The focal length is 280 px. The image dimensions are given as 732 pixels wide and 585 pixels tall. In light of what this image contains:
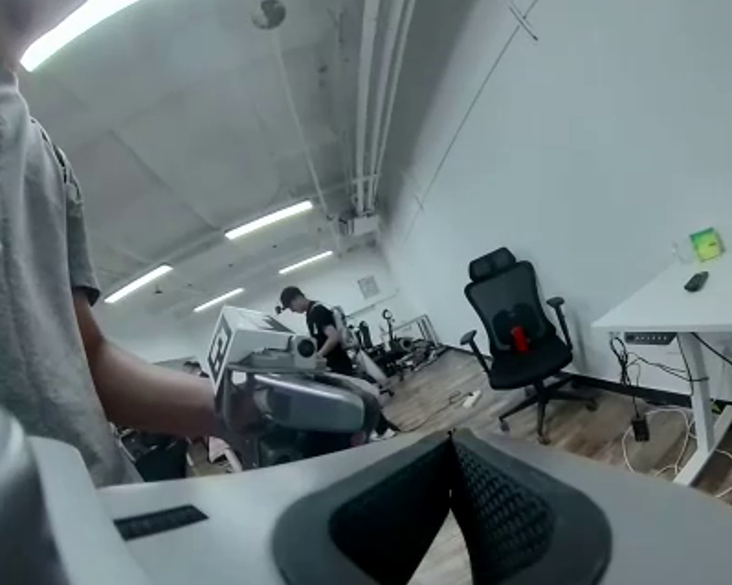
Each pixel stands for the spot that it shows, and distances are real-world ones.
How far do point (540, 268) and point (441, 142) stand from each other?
147.0cm

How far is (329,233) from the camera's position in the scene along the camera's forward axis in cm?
548.8

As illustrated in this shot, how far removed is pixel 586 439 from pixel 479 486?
1.625 metres

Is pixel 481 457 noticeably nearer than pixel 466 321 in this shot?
Yes

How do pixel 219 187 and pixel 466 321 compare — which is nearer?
pixel 466 321

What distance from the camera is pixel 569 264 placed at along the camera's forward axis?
1.301m

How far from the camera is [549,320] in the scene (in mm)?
1617

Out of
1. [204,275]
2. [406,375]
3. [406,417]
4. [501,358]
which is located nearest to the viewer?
[501,358]

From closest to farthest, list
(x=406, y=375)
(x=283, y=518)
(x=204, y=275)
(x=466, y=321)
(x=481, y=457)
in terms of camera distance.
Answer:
(x=283, y=518), (x=481, y=457), (x=466, y=321), (x=406, y=375), (x=204, y=275)

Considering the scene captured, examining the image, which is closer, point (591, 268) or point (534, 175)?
point (591, 268)

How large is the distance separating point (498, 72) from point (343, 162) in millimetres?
2954

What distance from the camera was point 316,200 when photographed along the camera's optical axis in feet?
14.594

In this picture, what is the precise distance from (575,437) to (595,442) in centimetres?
13.6

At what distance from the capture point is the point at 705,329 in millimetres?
272

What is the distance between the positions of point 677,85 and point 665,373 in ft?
4.292

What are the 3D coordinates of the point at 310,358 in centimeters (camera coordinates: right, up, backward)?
(-5.4, -6.3, -27.2)

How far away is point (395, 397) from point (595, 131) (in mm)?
3614

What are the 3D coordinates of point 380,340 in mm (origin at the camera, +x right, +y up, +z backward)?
(251, -873, -5099)

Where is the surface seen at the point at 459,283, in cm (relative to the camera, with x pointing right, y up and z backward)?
(106.3, 10.8, -305.9)

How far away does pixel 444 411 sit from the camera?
240.5 cm

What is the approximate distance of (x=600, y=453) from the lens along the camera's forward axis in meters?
0.895

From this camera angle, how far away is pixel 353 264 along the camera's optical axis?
5416 millimetres

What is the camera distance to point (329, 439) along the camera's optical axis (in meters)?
0.224
